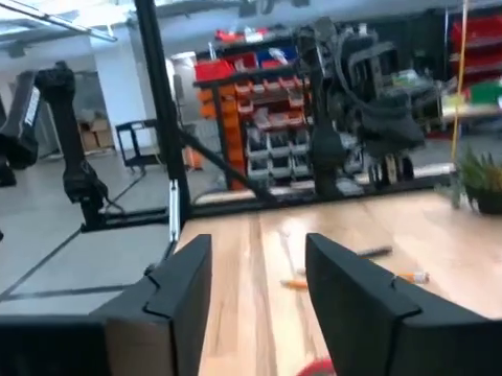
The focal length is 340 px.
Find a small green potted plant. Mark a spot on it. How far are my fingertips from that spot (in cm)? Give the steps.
Where the fingertips would meet: at (257, 247), depth ≈ 10.9 cm
Small green potted plant: at (493, 181), depth ≈ 60.5 cm
Ahead = object depth - fingertip depth = 60.5 - 10.9 = 49.6 cm
Right of the fingertips ≈ 47.5 cm
Down from the fingertips ≈ -3.4 cm
Total distance = √(ahead² + right² + down²) = √(49.6² + 47.5² + (-3.4)²) = 68.8 cm
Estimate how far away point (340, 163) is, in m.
0.795
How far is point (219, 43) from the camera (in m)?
4.240
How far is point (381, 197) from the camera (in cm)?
80.0
